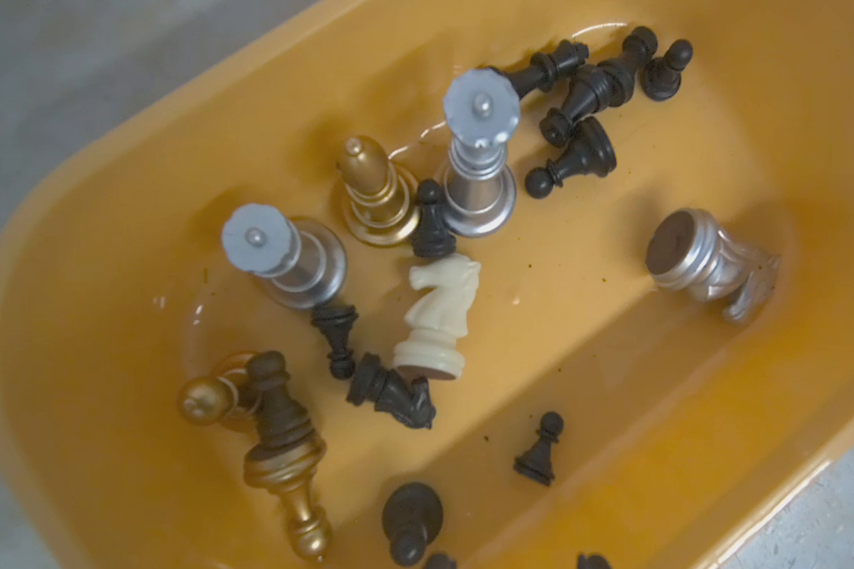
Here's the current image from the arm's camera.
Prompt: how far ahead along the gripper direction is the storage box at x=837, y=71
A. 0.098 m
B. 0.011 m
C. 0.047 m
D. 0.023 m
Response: A

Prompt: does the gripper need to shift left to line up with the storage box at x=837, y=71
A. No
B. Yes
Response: A

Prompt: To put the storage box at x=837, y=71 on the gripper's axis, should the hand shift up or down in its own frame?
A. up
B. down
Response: A

